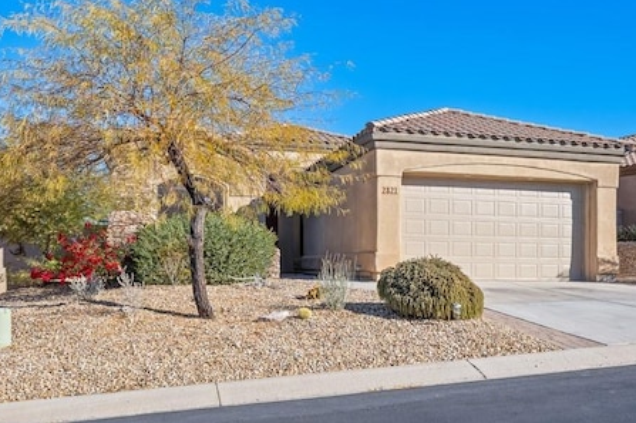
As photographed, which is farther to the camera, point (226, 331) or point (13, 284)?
point (13, 284)

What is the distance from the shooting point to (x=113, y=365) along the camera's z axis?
838cm

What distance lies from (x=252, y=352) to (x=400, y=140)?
8479mm

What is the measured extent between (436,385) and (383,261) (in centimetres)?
800

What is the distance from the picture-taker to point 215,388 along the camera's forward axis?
7.84m

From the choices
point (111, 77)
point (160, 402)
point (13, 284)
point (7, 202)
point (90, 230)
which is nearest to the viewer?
point (160, 402)

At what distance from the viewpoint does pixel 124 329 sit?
9857mm

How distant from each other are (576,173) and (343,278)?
8819mm

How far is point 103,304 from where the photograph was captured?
12.0 metres

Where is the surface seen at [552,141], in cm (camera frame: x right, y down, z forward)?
(562, -167, 1729)

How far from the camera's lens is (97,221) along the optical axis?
16.1 m

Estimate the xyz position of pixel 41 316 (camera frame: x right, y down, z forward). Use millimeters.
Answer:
(-4162, 1584, 11068)

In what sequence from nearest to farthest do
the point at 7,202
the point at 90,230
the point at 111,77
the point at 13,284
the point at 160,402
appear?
1. the point at 160,402
2. the point at 111,77
3. the point at 7,202
4. the point at 90,230
5. the point at 13,284

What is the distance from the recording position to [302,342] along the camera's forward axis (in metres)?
9.23

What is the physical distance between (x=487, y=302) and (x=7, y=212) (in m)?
9.40

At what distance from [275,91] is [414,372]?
4.18m

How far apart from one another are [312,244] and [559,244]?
6.96m

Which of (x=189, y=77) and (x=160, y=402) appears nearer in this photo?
(x=160, y=402)

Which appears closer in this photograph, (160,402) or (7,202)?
(160,402)

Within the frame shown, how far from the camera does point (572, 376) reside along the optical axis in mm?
8059

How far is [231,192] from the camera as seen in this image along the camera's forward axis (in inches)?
421

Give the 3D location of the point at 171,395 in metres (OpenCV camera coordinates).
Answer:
(-1.51, 1.89, 7.60)

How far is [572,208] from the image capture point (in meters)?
17.8
